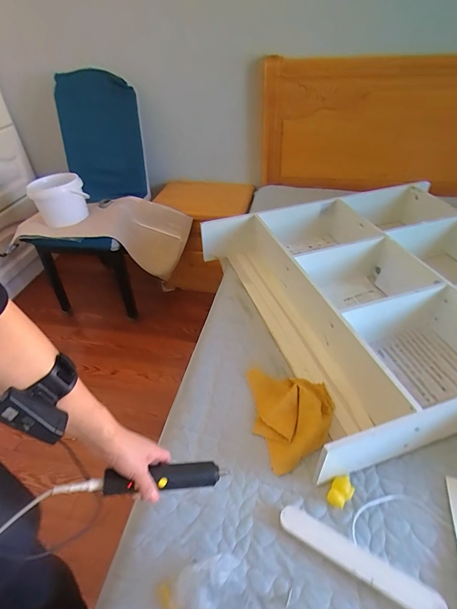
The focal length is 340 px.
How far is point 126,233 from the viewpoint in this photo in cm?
145.9

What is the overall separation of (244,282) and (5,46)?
152.3 cm

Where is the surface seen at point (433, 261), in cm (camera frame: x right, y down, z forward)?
(67.9, -14.3, 114.2)

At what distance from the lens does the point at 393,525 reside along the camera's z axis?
0.589 metres

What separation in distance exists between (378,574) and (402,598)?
0.126 feet

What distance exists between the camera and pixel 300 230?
1265 millimetres

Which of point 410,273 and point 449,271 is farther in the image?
point 449,271

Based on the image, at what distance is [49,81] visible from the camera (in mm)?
1485

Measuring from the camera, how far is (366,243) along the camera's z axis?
95.8 centimetres

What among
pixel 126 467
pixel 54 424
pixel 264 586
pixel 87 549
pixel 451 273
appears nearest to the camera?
pixel 54 424

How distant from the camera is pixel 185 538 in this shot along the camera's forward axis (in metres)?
0.575

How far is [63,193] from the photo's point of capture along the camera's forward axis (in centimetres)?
127.0

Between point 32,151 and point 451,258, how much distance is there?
1.885m

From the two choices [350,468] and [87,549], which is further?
[87,549]

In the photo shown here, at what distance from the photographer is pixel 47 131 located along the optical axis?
158.6 cm

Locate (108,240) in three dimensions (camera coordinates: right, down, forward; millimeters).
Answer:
(-447, -238, 1282)

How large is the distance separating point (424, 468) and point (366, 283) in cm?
51.6

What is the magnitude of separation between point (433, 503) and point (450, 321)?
43.8 cm

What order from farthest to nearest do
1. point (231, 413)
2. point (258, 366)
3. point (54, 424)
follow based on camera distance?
point (258, 366)
point (231, 413)
point (54, 424)

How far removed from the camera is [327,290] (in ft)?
3.405

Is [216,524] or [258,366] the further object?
[258,366]

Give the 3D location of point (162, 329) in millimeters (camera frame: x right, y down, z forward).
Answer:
(-300, 112, 1560)

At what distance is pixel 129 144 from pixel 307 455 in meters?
1.390
